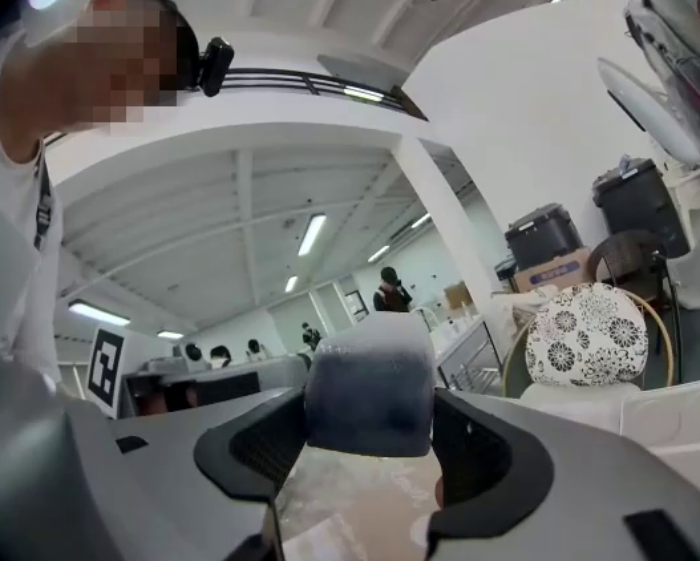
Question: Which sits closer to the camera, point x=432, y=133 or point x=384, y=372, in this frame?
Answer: point x=384, y=372

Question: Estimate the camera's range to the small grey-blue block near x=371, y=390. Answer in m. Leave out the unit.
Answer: 0.086

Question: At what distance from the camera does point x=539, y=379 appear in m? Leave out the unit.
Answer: 0.453

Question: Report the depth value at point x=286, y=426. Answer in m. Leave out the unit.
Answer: 0.079

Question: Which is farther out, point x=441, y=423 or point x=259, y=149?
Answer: point x=259, y=149

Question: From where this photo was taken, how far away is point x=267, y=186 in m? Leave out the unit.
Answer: 1.935

